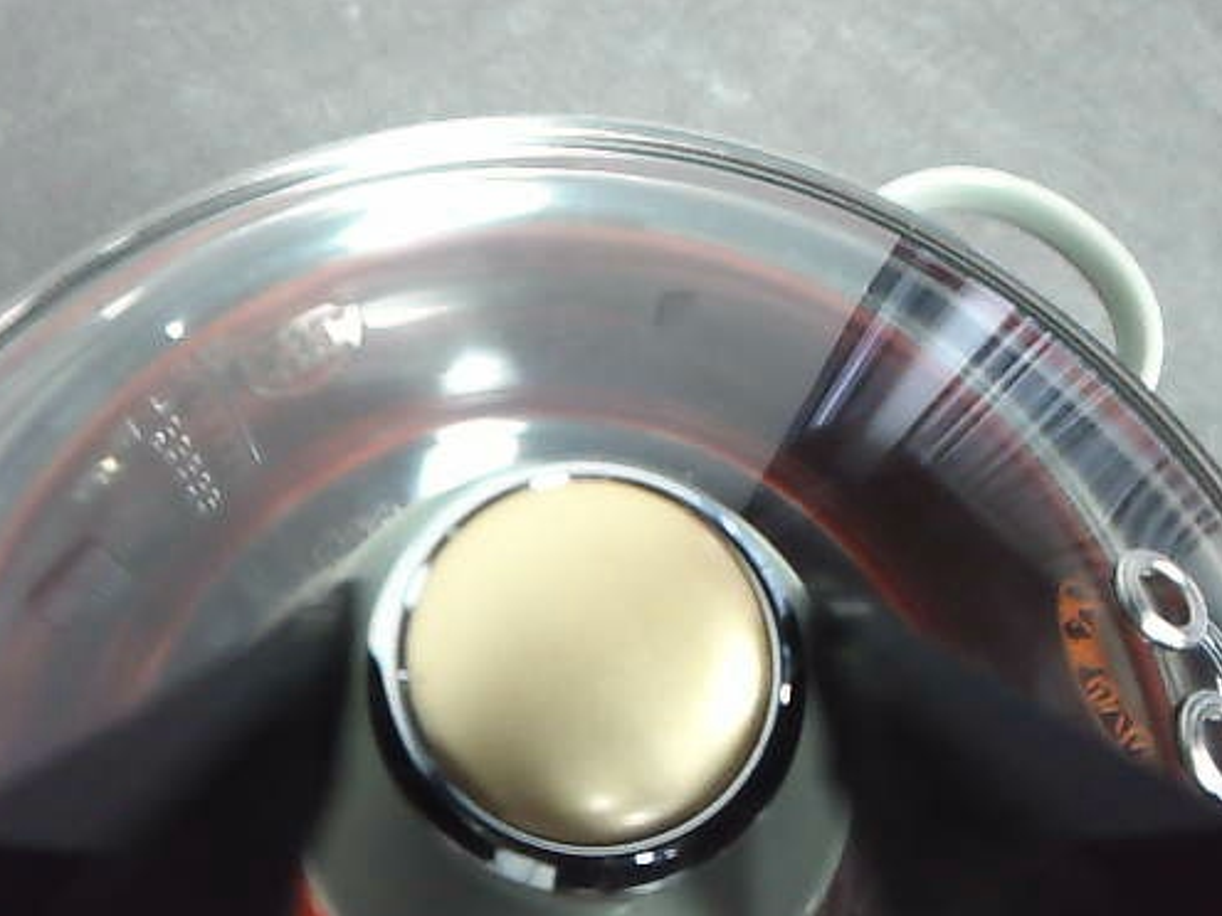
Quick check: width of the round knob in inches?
1.6
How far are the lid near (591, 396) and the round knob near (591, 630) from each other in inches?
4.1
